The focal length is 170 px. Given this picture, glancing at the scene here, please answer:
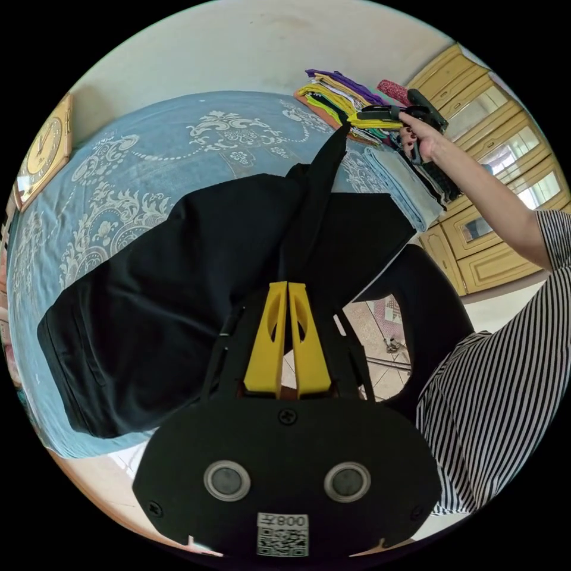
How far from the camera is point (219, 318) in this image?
22.4 cm

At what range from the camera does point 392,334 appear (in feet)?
3.787

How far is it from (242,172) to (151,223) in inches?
8.89

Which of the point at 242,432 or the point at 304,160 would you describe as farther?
the point at 304,160

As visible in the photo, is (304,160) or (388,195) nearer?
(304,160)

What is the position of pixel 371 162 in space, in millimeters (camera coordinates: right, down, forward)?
(332, -509, 499)

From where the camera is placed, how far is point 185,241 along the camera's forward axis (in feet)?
0.732

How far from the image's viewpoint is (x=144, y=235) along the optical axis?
0.658 feet

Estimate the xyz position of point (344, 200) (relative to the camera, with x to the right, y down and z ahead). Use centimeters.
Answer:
(15.3, -24.4, 39.7)

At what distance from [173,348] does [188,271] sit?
0.112m

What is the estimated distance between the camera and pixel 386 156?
53.7 cm

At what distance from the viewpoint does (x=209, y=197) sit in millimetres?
248

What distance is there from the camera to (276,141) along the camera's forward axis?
0.390 metres

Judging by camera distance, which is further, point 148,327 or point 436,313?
point 436,313

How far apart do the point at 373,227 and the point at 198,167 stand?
18.40 inches

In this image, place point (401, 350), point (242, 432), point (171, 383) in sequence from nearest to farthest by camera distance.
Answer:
1. point (242, 432)
2. point (171, 383)
3. point (401, 350)

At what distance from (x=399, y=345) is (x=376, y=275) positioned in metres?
1.102

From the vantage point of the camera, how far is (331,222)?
1.132 ft

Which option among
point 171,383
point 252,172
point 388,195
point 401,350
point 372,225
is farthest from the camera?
point 401,350

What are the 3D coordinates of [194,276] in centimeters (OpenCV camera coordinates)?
(-13.8, -2.2, 22.4)

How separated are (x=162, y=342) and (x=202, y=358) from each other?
62mm

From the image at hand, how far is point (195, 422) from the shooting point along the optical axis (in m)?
0.043

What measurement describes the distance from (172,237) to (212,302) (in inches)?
4.78
